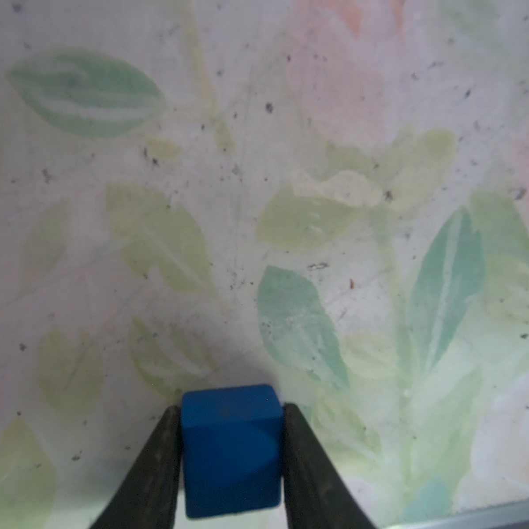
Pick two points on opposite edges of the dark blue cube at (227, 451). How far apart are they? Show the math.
Physical span ≈ 2.7 cm
Endpoints: (183, 454), (279, 448)
Apparent span = √((279 - 183)² + (454 - 448)²) = 96 px
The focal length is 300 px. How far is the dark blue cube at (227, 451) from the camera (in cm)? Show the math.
Distance from the camera = focal length × physical span / apparent span = 300 × 2.7 / 96 = 8.4 cm
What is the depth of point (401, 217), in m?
0.095
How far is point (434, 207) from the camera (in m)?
0.096
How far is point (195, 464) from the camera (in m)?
0.084
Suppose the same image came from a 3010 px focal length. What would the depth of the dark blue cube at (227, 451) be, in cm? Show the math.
Distance from the camera = focal length × physical span / apparent span = 3010 × 2.7 / 96 = 84.7 cm
